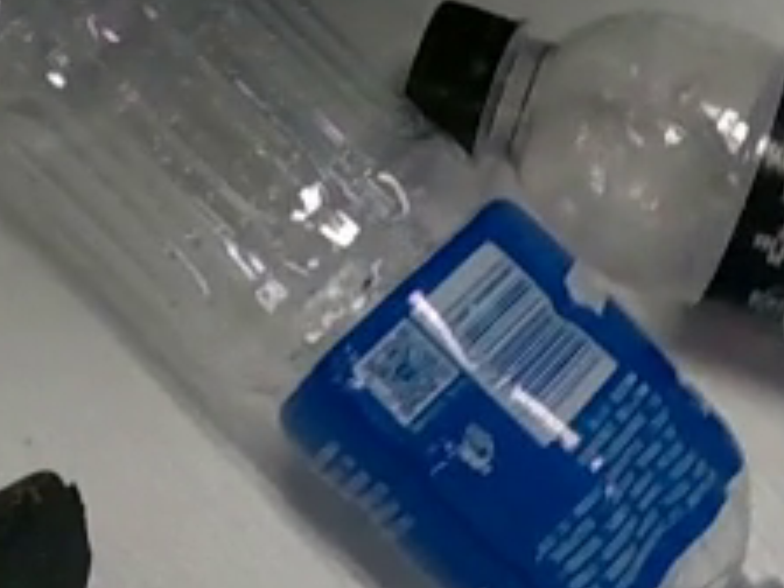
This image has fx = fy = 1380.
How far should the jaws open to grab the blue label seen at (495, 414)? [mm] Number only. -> 69
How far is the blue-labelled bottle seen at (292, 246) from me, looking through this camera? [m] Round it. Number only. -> 0.24
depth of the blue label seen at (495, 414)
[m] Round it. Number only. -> 0.24
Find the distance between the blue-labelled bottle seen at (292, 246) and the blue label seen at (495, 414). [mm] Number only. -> 47
